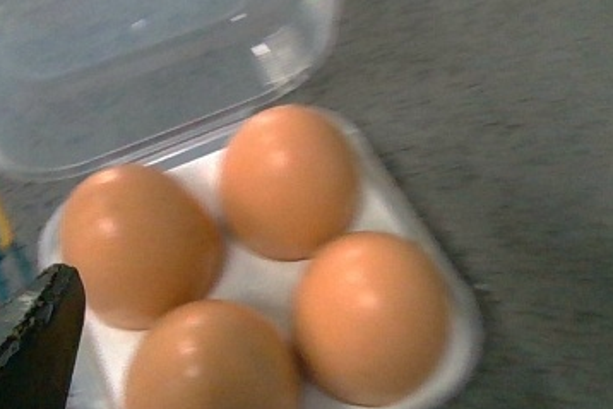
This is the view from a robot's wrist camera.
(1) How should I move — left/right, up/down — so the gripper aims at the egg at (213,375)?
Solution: 0.025 m left and 0.051 m down
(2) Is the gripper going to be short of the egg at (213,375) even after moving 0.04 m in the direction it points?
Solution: No
